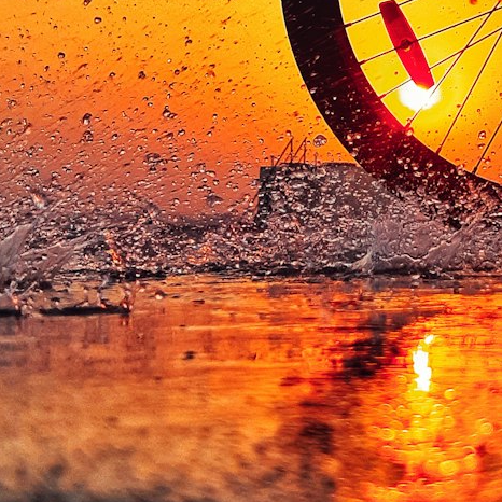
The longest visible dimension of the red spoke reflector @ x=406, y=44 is 0.4 feet.
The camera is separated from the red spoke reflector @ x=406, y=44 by 7.8 feet.
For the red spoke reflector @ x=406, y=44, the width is 0.1 feet.
